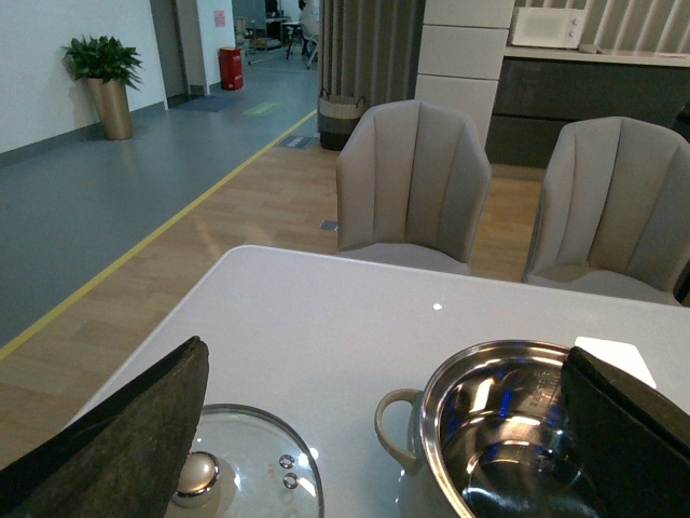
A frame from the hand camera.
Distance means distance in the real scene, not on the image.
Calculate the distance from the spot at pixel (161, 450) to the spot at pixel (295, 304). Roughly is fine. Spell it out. sixty-five centimetres
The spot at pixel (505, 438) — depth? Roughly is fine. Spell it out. forty-three centimetres
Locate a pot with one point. (490, 355)
